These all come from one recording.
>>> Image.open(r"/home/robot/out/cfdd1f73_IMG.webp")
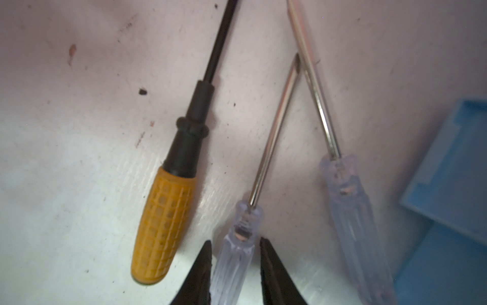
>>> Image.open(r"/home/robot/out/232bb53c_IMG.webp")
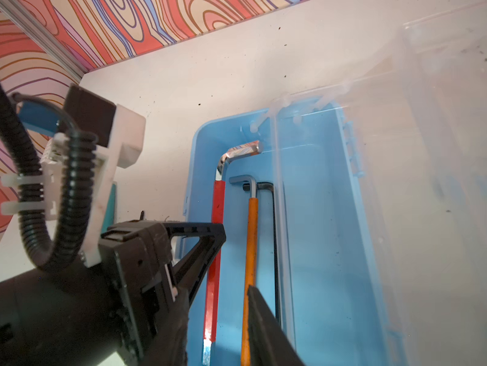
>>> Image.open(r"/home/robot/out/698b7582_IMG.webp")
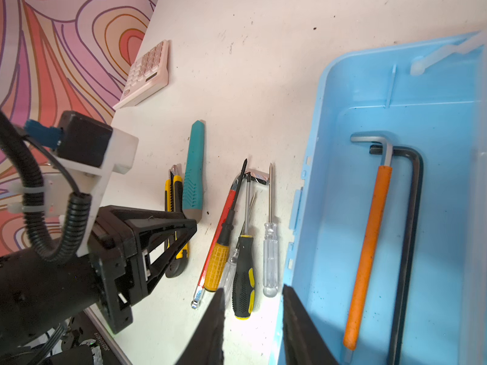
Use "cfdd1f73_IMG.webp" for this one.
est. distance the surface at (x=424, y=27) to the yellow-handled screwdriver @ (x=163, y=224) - 0.14 metres
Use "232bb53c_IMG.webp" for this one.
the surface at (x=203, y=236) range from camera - 0.17 metres
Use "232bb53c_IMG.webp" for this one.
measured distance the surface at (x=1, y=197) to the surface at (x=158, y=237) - 0.65 metres
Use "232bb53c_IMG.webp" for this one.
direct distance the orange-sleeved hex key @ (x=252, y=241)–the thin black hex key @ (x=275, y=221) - 0.04 metres
